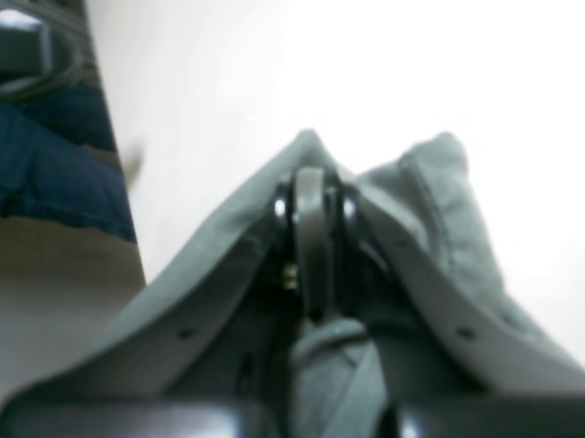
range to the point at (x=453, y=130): 0.107 meters
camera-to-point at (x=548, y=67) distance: 0.093 meters
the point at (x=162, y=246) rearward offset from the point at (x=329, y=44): 0.055 meters
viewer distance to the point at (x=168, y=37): 0.264 meters
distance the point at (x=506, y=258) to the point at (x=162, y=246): 0.184 meters
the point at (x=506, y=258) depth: 0.088 meters
